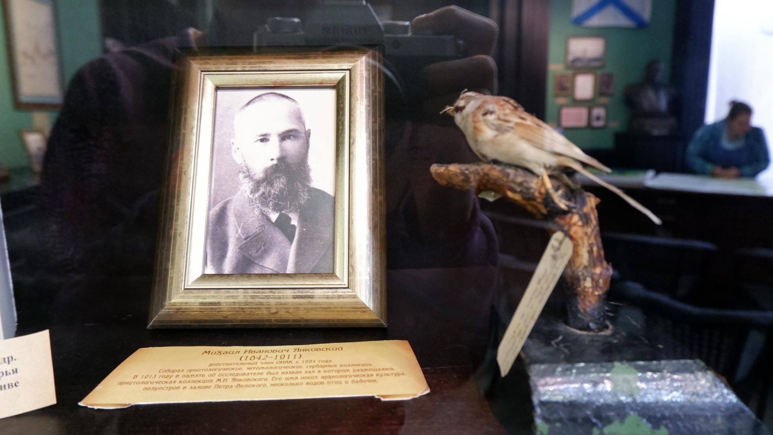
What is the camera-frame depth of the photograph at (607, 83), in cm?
468.2
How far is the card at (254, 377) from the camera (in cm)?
38.4
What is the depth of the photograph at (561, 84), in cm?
468.4
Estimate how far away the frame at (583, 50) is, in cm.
464.5
